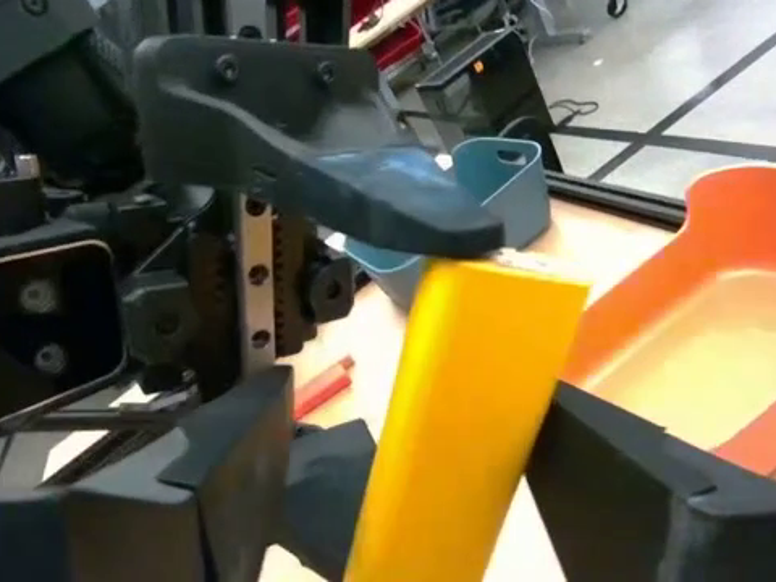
Operator: What's the range from the camera to the yellow bar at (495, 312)?
Robot: 7.6 cm
Operator: Measure the gap from the fingertips to the orange bin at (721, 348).
Robot: 31.6 cm
Operator: To point the jaws dead-on at the yellow bar, how much should they move horizontally and vertically in the gripper's own frame?
Robot: right: 1.0 cm; up: 2.7 cm
